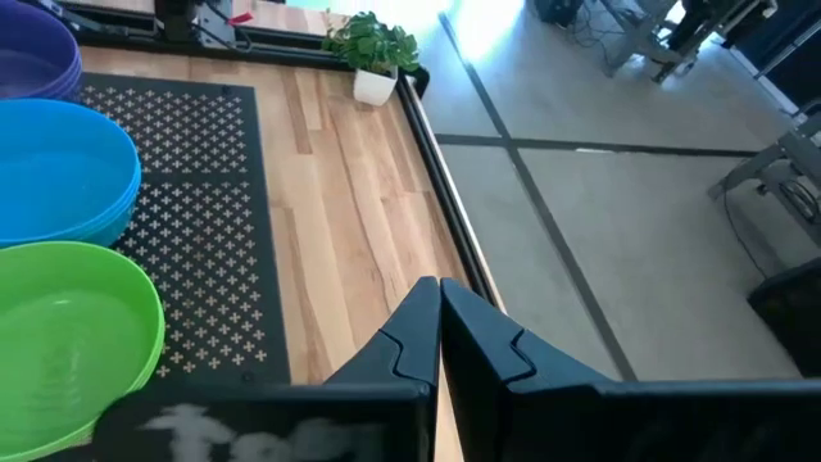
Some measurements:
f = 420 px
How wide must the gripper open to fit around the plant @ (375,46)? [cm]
7.4
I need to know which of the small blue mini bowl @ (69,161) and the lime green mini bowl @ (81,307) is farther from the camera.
small blue mini bowl
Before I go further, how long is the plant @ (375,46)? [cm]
13.1
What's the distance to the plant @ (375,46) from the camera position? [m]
0.628
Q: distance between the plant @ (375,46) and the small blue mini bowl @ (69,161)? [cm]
43.2
